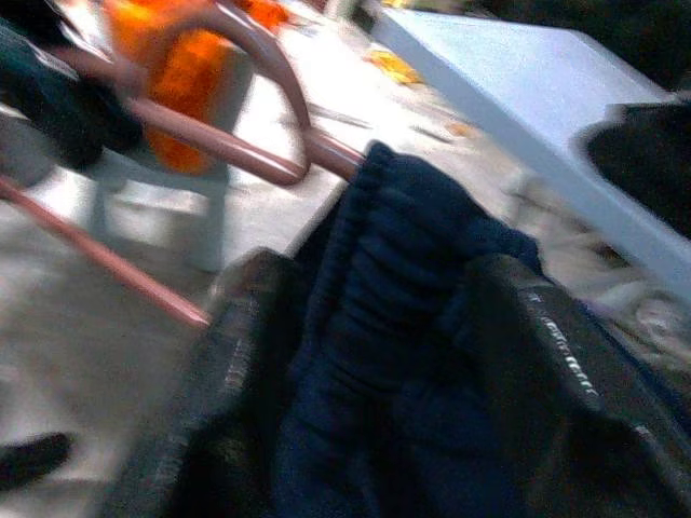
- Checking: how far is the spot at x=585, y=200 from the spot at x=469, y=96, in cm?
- Looks like 19.9 centimetres.
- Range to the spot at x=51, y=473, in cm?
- About 75.2 centimetres from the camera.
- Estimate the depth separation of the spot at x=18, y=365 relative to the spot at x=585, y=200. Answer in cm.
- By about 31.1 centimetres.
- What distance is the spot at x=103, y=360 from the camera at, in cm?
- That's 86.2 centimetres.
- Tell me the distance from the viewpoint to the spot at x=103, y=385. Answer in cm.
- Maybe 84.0 centimetres.
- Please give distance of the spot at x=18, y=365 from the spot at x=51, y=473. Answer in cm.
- Looks like 20.9 centimetres.
